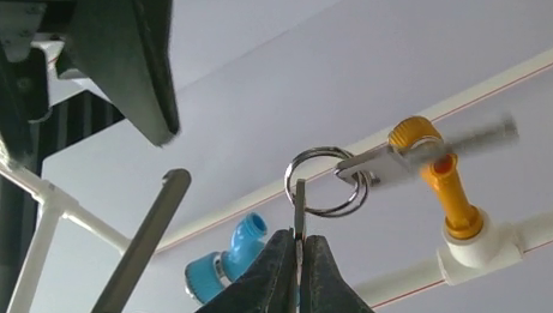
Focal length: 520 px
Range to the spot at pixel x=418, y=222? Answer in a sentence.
The spot at pixel x=418, y=222 appears at a camera distance of 29.9 inches.

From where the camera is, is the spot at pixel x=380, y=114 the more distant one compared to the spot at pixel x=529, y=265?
yep

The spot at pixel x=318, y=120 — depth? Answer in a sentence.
In this image, the depth of the spot at pixel x=318, y=120 is roughly 36.3 inches.

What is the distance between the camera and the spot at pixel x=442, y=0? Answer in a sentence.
The distance between the camera and the spot at pixel x=442, y=0 comes out to 34.5 inches.

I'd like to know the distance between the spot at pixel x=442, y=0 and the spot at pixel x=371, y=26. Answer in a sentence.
Measured point to point, the spot at pixel x=442, y=0 and the spot at pixel x=371, y=26 are 5.2 inches apart.

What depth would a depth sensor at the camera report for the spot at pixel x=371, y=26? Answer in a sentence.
The spot at pixel x=371, y=26 is at a depth of 36.7 inches.

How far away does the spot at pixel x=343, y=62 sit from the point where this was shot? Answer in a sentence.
The spot at pixel x=343, y=62 has a depth from the camera of 36.8 inches.

